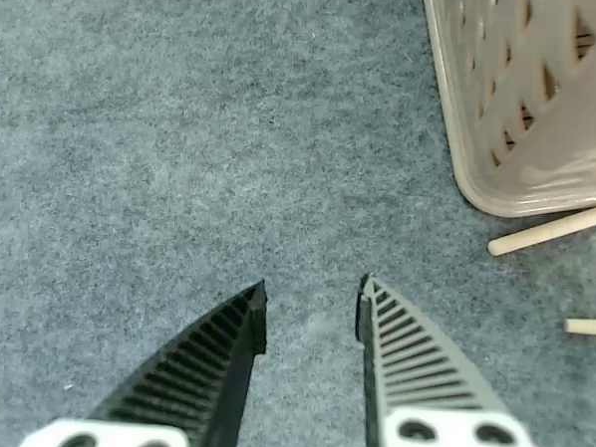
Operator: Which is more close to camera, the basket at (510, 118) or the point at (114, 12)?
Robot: It looks like the basket at (510, 118) is nearer.
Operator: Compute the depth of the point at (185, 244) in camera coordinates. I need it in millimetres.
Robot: I'd say 181 millimetres.
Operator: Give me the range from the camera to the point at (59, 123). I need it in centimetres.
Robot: Maybe 20.3 centimetres.
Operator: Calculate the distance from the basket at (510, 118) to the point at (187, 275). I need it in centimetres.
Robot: It comes to 12.5 centimetres.
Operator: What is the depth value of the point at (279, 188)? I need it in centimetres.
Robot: 17.9 centimetres.
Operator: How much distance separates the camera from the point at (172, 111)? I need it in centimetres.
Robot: Roughly 19.4 centimetres from the viewpoint.
